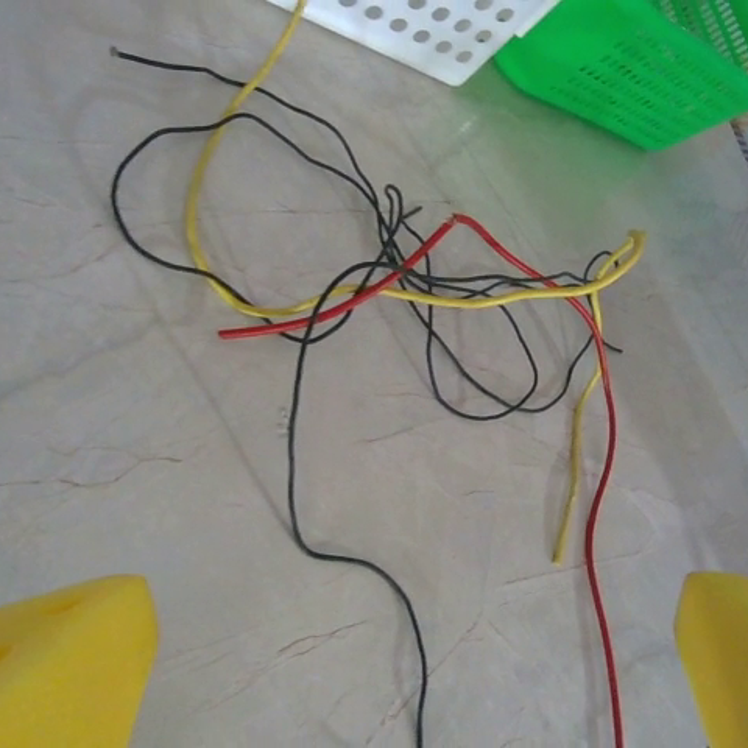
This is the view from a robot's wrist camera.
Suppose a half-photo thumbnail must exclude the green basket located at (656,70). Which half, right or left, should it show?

left

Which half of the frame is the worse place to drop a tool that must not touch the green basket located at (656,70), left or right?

right

